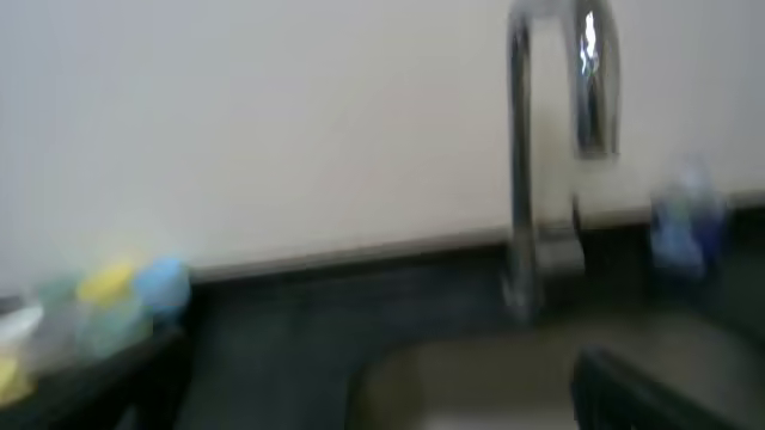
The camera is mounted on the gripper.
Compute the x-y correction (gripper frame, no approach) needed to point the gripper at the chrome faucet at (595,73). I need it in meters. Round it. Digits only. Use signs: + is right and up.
(0.13, 0.04)
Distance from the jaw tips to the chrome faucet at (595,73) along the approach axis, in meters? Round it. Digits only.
0.20
